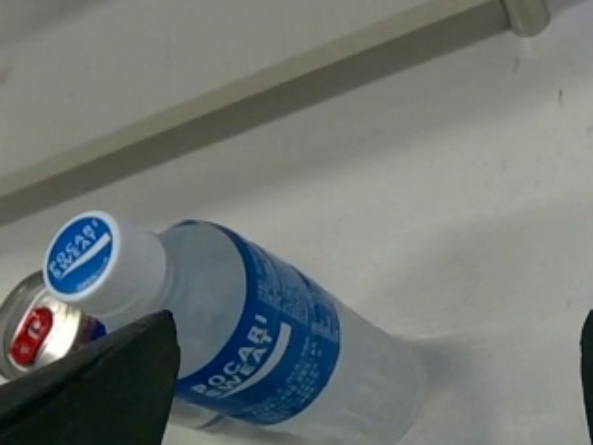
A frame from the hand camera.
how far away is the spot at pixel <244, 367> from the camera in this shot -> The z-distance from the camera to the spot at pixel <244, 367> is 25.3cm.
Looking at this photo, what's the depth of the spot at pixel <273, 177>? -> The range from the camera to the spot at pixel <273, 177> is 47.8cm.
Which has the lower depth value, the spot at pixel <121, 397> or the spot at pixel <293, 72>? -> For the spot at pixel <121, 397> versus the spot at pixel <293, 72>, closer to the camera is the spot at pixel <121, 397>.
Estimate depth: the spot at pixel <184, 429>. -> From the lens, the spot at pixel <184, 429> is about 43.0cm away.
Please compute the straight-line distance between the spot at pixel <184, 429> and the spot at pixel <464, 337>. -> The segment joining the spot at pixel <184, 429> and the spot at pixel <464, 337> has a length of 17.1cm.
